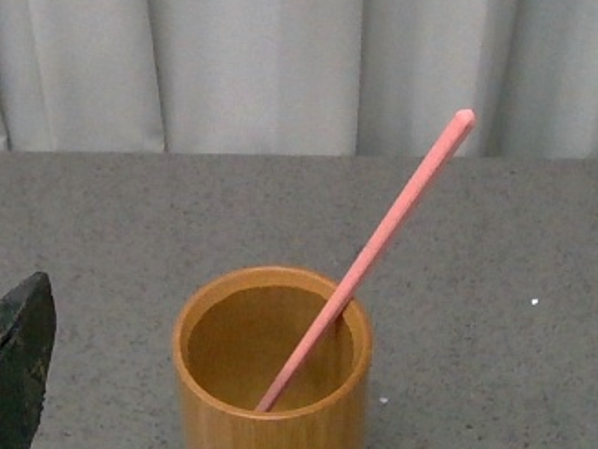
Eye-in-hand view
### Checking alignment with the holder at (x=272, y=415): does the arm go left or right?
left

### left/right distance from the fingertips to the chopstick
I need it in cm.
right: 2.9

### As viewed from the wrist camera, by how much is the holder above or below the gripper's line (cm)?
down: 15.0

